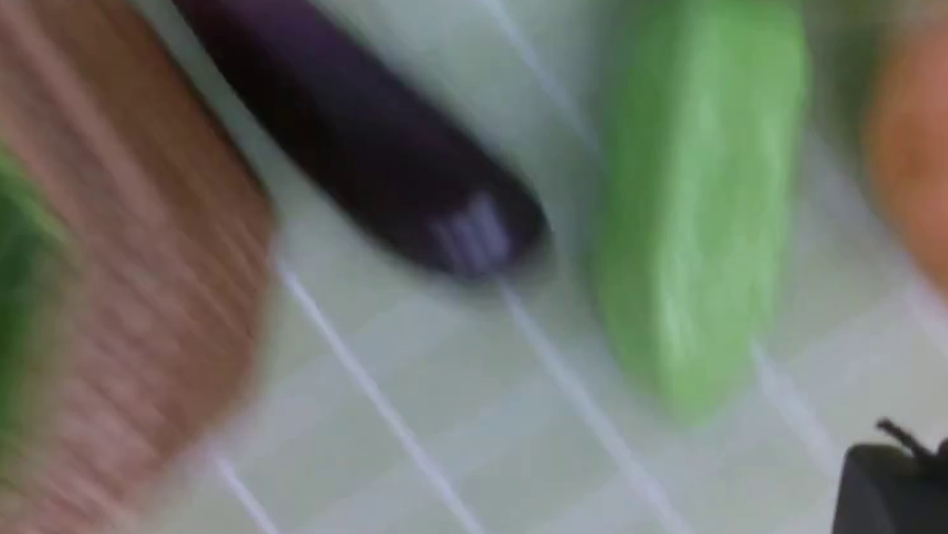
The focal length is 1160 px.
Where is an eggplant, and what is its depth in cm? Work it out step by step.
Position in the image: (388, 154)
Edges: (273, 138), (361, 41)
Span in pixels = √((361 − 273)² + (138 − 41)²) = 131 px
Real span ≈ 3.5 cm
Depth = focal length × real span ÷ span in pixels = 1160 × 3.5 ÷ 131 = 31.0 cm
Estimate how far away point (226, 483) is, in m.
0.323
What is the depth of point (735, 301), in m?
0.295
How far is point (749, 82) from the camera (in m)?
0.292
